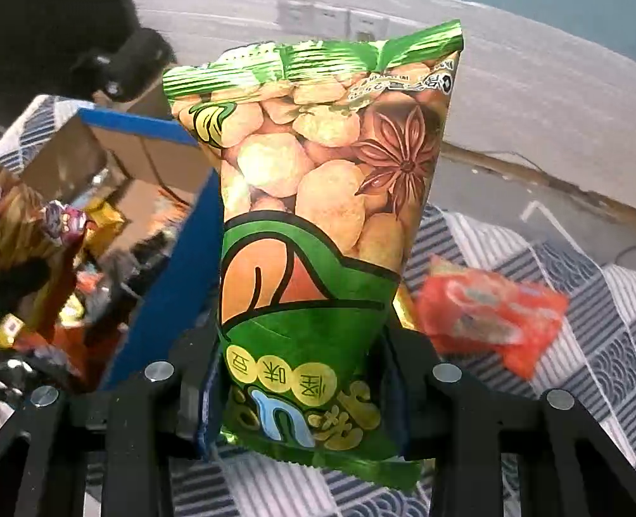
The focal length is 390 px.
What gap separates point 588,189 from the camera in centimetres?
82.4

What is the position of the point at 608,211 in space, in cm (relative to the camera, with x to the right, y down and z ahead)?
(77.8, -9.2, 83.0)

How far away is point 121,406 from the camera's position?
0.07 meters

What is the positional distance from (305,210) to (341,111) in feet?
0.08

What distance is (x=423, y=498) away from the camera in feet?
0.95

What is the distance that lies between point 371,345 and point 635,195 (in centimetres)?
105.7

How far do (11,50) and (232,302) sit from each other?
1010 millimetres

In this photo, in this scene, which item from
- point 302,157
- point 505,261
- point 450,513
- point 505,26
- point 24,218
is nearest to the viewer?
point 450,513

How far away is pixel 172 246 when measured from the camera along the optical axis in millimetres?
279

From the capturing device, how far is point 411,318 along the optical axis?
0.33 meters

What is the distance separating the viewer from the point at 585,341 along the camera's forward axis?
1.140 ft

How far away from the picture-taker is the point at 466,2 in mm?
586

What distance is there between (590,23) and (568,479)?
79.2 centimetres

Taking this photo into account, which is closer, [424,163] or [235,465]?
[424,163]

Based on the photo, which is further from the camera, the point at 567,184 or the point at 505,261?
the point at 567,184

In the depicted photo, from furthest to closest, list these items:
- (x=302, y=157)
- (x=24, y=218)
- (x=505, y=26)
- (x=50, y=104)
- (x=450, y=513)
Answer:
1. (x=505, y=26)
2. (x=50, y=104)
3. (x=24, y=218)
4. (x=302, y=157)
5. (x=450, y=513)

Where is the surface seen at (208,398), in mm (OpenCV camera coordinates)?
(-23, 31, 79)

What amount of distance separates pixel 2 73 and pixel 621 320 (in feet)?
4.09

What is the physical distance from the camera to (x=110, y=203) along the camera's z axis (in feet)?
1.45

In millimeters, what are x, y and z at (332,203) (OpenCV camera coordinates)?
(3, -11, 79)

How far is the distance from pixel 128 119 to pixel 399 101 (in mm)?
378

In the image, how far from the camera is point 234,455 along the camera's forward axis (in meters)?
0.30
